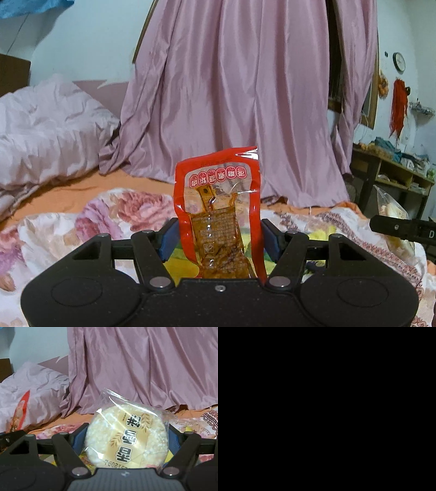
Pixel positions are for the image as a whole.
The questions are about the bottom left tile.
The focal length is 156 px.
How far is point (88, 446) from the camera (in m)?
0.111
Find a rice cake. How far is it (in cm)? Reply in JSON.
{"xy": [126, 440], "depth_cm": 11.3}
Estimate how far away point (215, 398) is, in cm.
72.1
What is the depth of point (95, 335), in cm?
97.9
